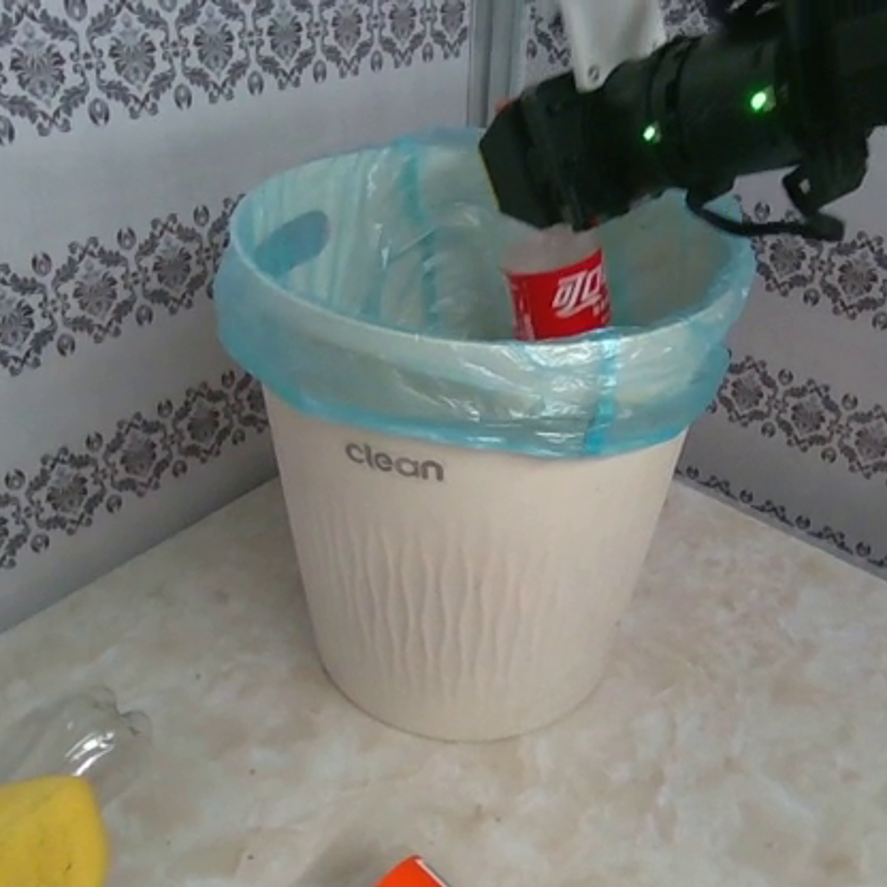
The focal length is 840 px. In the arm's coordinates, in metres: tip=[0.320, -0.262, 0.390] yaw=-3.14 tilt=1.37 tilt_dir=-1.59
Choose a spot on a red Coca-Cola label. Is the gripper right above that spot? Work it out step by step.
Red Coca-Cola label: pixel (559, 303)
Spot straight below the gripper: below the image
Error right in the image ≈ 0.029 m
Error up in the image ≈ 0.372 m
Image right, in the arm's axes = (cos(yaw), sin(yaw)) = (cos(-3.14), sin(-3.14)) = (-1.000, -0.002)
Image up, in the arm's axes = (-sin(yaw), cos(yaw)) = (0.002, -1.000)
Move = error right × image right + error up × image up = 0.029 × (-1.000, -0.002) + 0.372 × (0.002, -1.000) = (-0.028, -0.372) m
New position = tip + move = (0.320, -0.262) + (-0.028, -0.372) = (0.292, -0.634) m
Length of the move = √((-0.028)² + (-0.372)²) = 0.373 m
Lined up (within 0.02 m)? 0.373 ≥ 0.02, so no
